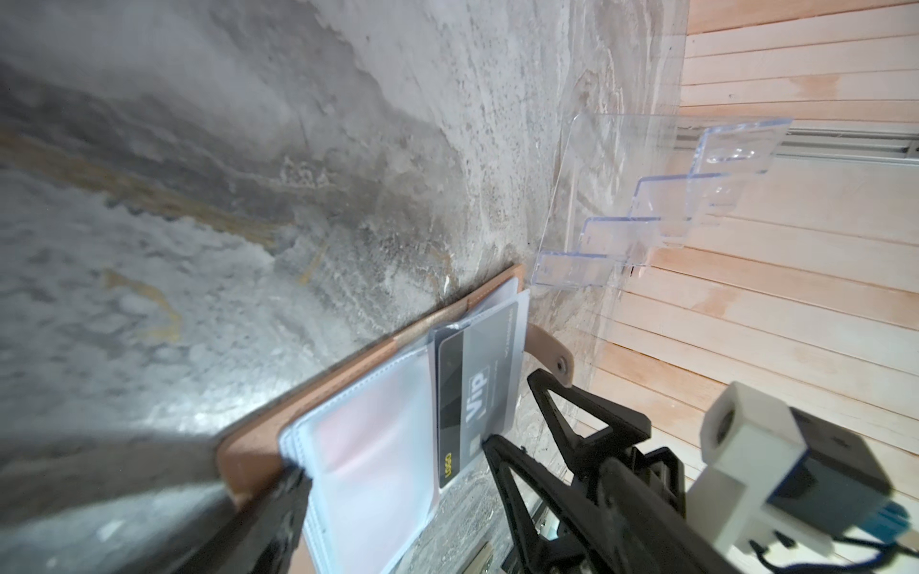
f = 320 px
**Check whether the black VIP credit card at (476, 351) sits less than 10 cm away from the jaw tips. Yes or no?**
Yes

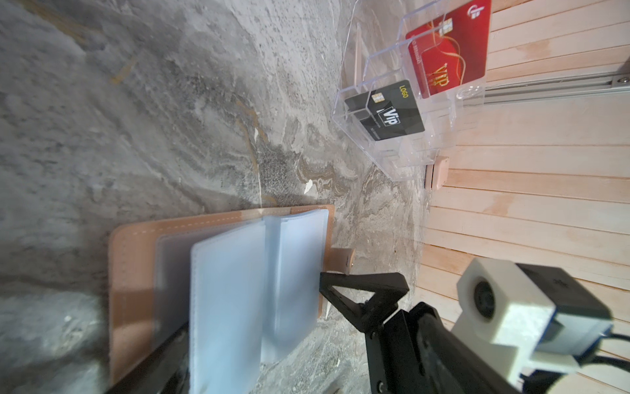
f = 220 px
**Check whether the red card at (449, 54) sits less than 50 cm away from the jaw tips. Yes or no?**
Yes

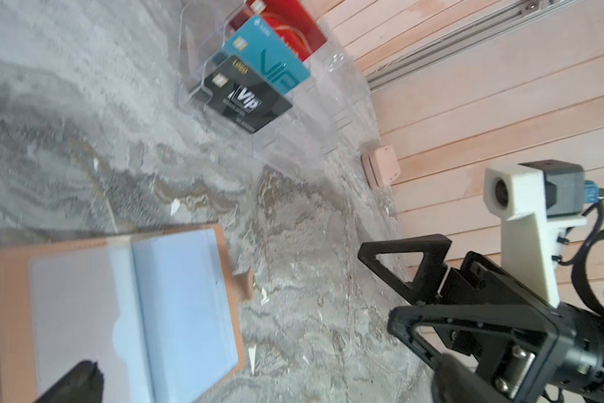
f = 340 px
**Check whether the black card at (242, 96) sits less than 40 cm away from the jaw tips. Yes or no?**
Yes

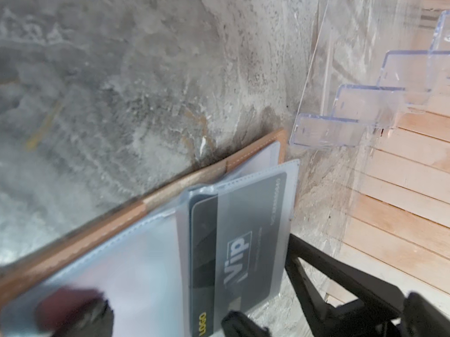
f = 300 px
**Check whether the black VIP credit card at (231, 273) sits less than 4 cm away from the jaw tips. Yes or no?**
No

